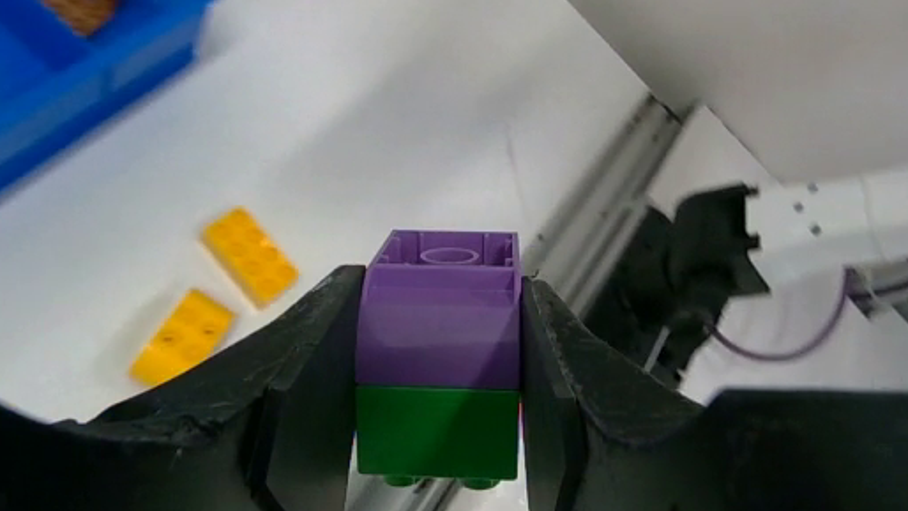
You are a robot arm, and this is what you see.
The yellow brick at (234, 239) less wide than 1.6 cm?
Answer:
no
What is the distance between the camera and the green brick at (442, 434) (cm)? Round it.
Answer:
approx. 14 cm
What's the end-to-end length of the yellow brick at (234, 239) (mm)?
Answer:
approx. 63 mm
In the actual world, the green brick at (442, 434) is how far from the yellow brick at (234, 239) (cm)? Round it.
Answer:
approx. 35 cm
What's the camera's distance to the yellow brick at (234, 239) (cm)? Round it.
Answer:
approx. 46 cm
